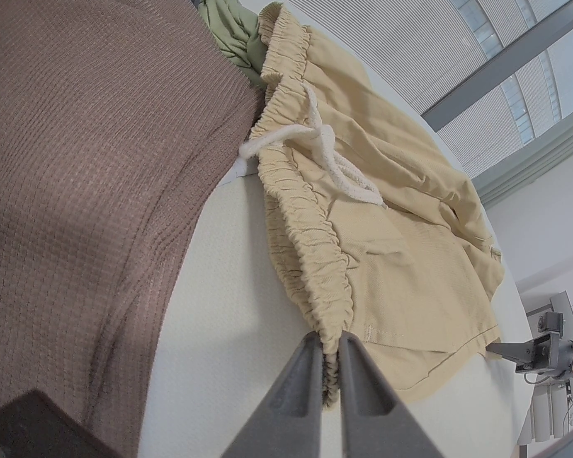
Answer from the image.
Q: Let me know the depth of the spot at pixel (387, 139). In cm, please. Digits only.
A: 15.9
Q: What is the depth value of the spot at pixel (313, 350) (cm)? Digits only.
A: 7.1
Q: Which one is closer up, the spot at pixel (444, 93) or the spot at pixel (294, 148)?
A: spot at pixel (294, 148)
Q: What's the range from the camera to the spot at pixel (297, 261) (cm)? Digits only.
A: 9.5
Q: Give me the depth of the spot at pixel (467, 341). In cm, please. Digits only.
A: 14.5
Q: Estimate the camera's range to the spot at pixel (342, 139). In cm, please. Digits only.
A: 13.7
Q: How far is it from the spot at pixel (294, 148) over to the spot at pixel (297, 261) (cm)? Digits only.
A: 6.4
